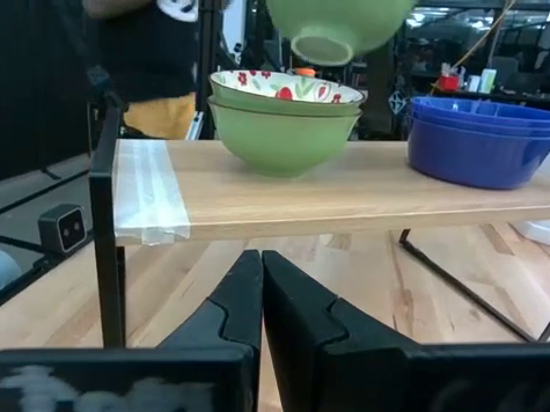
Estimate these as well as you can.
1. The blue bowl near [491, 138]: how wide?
About 4.5 centimeters.
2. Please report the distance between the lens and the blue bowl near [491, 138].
About 28.5 centimeters.
